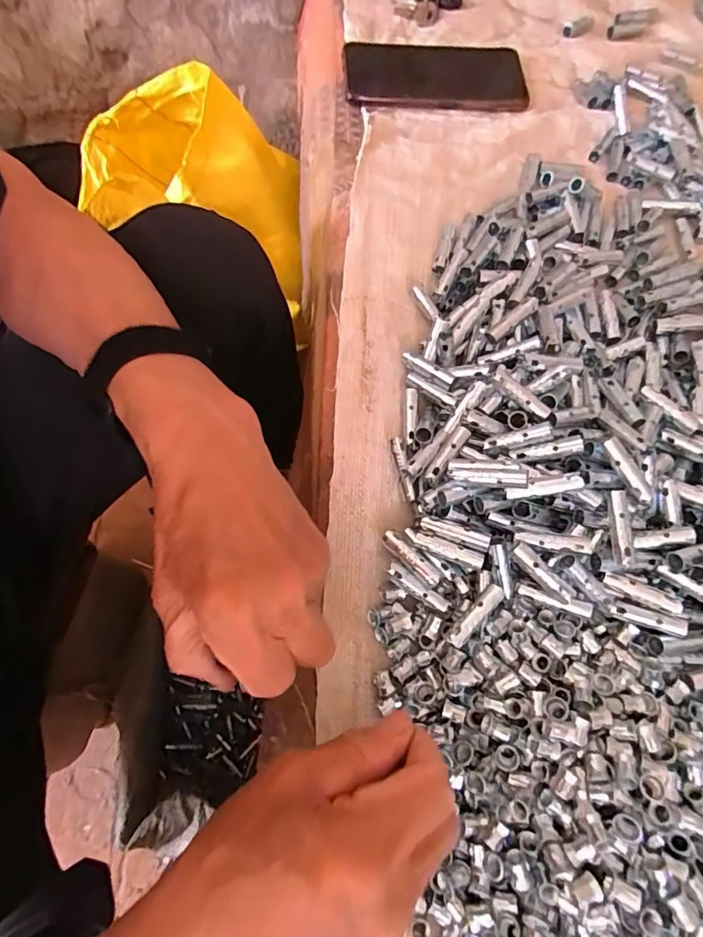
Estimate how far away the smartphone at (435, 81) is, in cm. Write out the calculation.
Opposite edges: (345, 73), (525, 80)
Actual size parallel to the image plane ≈ 16.6 cm
Apparent size = √((525 − 345)² + (80 − 73)²) = 180 px
Focal length ≈ 510 px
Distance from the camera = focal length × actual size / apparent size = 510 × 16.6 / 180 = 47.0 cm
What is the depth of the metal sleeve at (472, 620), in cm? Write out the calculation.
Opposite edges: (500, 587), (452, 645)
Actual size parallel to the image plane ≈ 4.2 cm
Apparent size = √((500 − 452)² + (645 − 587)²) = 75 px
Distance from the camera = focal length × actual size / apparent size = 510 × 4.2 / 75 = 28.6 cm
